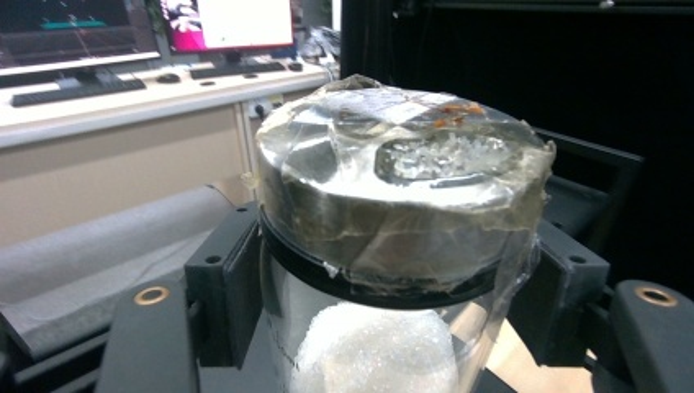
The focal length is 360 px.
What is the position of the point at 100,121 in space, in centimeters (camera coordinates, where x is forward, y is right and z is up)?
(123.4, -86.2, 26.2)

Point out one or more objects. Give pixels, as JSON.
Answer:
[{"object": "jar", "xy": [393, 246]}]

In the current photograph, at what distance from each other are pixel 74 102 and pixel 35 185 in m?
0.368

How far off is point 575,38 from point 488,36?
0.235m

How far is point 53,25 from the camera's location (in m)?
1.434

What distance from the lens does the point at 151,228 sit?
1902mm

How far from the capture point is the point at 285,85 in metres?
1.639

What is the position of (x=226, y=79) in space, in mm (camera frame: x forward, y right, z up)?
(1616, -549, 535)

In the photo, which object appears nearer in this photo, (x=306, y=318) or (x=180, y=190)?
(x=306, y=318)

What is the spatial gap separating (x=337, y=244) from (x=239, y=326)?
0.035 meters

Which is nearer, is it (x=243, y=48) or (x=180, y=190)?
(x=180, y=190)

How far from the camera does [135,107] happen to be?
1314 millimetres

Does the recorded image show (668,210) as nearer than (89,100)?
Yes

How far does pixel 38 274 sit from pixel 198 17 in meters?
1.397

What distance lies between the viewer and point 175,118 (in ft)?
4.598

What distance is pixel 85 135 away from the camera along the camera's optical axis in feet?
4.010

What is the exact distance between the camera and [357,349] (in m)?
0.073

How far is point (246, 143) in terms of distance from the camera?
1.644 m
